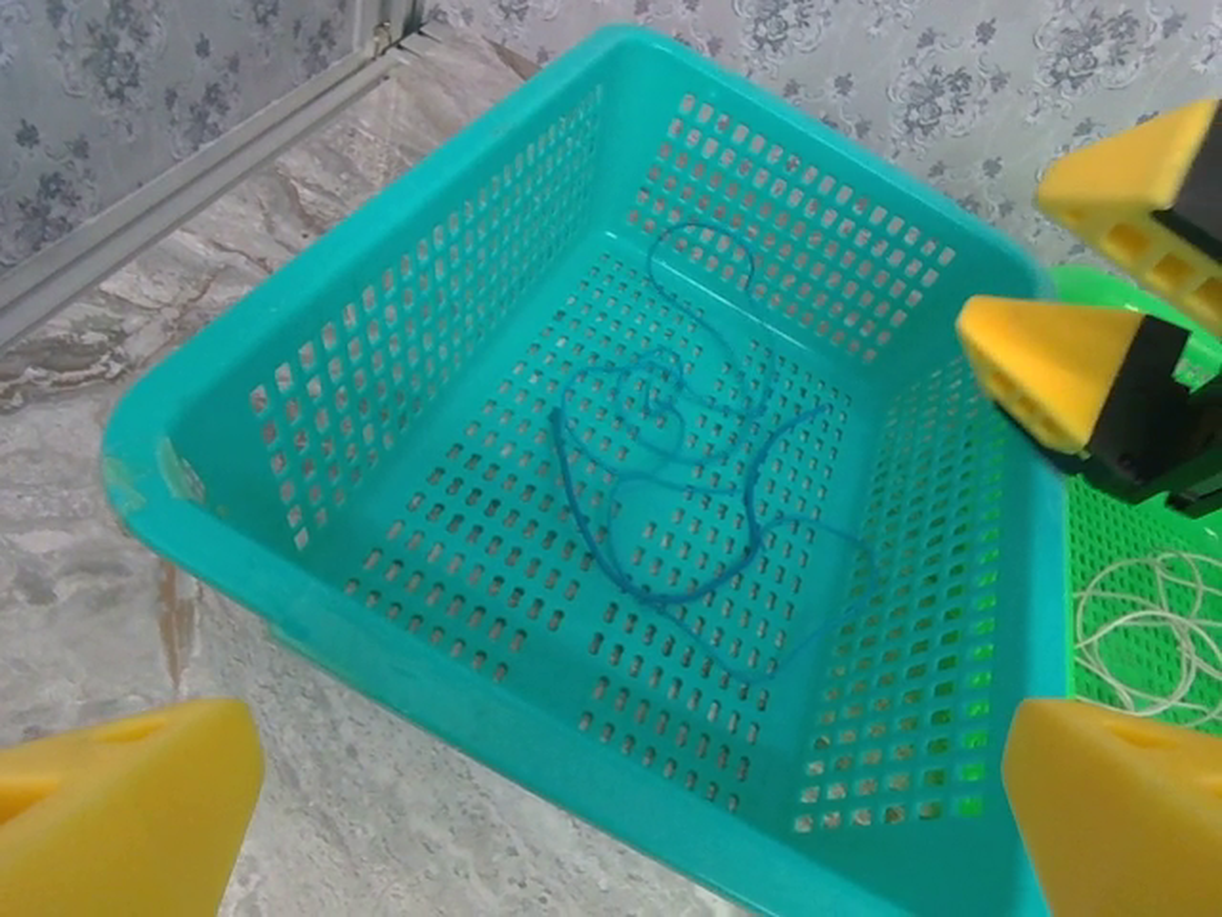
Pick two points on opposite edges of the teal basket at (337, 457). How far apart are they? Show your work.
Actual size ≈ 26.4 cm
Opposite edges: (312, 247), (1064, 682)
Size in pixels = √((1064 − 312)² + (682 − 247)²) = 869 px
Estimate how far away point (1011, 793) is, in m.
0.094
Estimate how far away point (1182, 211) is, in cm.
17.5
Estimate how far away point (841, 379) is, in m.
0.439
